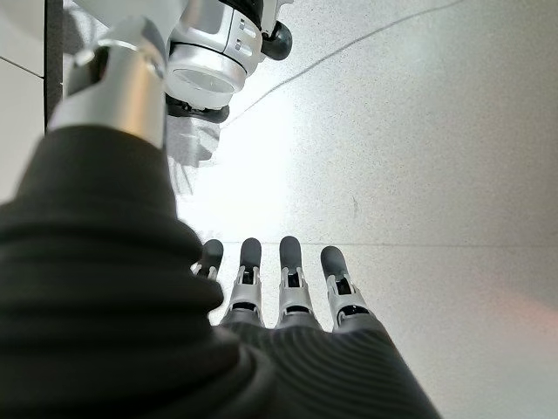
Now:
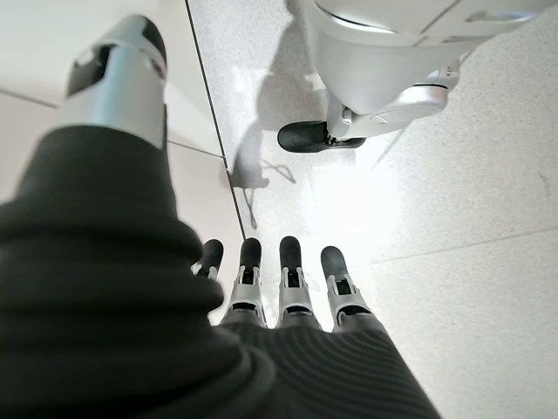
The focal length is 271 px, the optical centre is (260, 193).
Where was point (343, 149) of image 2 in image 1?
[205, 121]
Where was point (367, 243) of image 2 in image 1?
[199, 223]
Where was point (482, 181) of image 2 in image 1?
[310, 191]
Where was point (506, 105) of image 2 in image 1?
[346, 133]
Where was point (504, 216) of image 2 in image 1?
[318, 226]
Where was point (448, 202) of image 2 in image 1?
[280, 203]
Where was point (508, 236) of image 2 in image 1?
[316, 243]
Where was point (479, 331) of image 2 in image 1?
[273, 319]
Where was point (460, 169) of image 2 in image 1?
[297, 177]
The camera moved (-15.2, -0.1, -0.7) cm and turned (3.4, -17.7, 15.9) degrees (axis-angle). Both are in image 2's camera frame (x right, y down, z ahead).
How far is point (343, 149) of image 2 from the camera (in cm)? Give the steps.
Same point in image 1: (205, 121)
Lens distortion: small
Without the rotation = (205, 121) rotated by (-3.4, 17.7, -15.9) degrees = (274, 145)
Shift in x = 274 - 343 = -69 px
Pixels from centre = 274 - 260 = 14 px
Depth = (focal length * move right - pixels from centre * move ahead) / shift = (271 * (-15.2) - 14 * (-0.7)) / (-69) = (-4119.2 - (-9.8)) / (-69) = -4109.4 / (-69) = 59.6 cm
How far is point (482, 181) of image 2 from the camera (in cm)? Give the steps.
Same point in image 1: (310, 191)
Lens distortion: too large to triangulate
Depth by eye ≈ 56.9 cm
